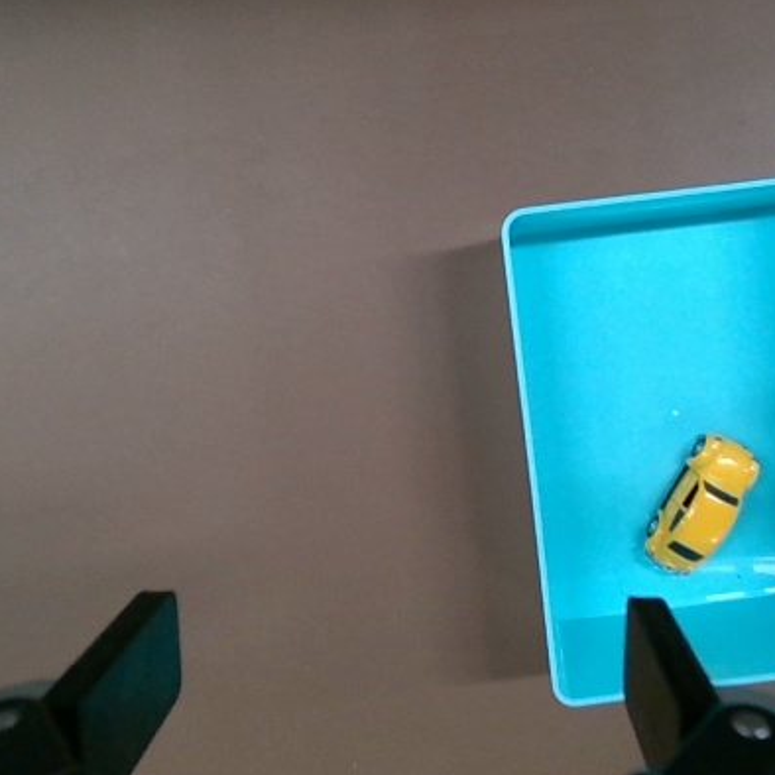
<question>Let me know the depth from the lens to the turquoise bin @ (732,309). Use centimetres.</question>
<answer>approximately 57.9 cm</answer>
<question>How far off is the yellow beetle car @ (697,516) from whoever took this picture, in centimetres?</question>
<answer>approximately 55.4 cm</answer>
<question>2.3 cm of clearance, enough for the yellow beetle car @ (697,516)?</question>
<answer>no</answer>
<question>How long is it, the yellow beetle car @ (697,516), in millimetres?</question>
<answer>approximately 108 mm</answer>
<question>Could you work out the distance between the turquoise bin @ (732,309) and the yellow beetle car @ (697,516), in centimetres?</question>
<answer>approximately 15.8 cm</answer>
